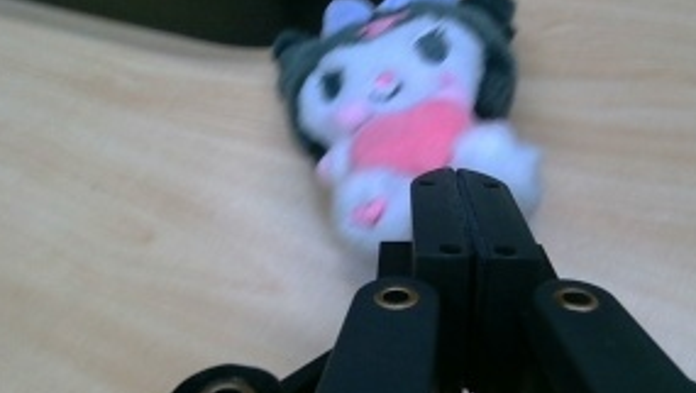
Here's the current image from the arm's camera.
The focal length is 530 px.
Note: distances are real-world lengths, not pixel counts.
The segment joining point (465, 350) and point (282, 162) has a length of 0.13 m.
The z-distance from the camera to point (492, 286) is 0.08 m.
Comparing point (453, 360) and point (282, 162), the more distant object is point (282, 162).
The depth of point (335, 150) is 0.16 m.
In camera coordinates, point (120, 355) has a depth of 0.16 m.
